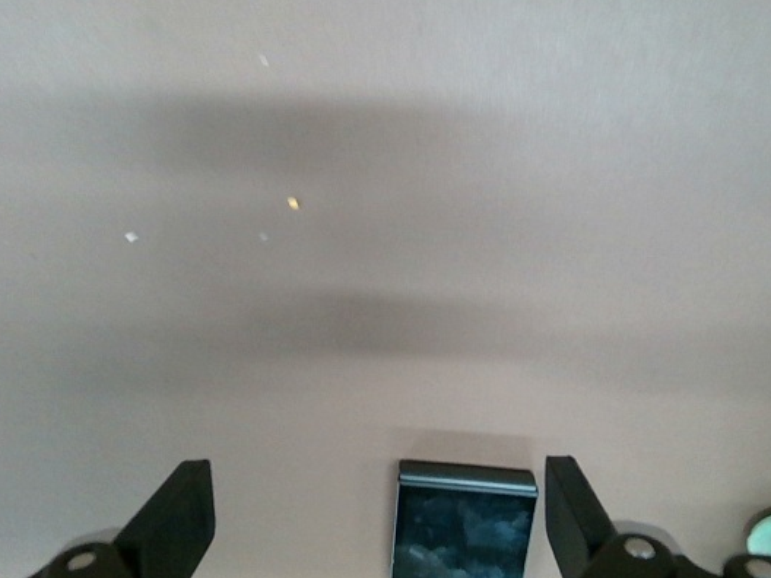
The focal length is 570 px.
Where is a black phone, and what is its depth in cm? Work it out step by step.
Pixel: (463, 521)
Edge pixels: (395, 531), (528, 541)
Span in the image = √((528 - 395)² + (541 - 531)²) = 133 px
Actual span ≈ 6.9 cm
Distance from the camera = focal length × actual span / span in the image = 570 × 6.9 / 133 = 29.6 cm
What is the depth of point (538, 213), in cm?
25.6
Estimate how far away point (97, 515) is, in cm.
31.3
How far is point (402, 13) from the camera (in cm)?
23.4
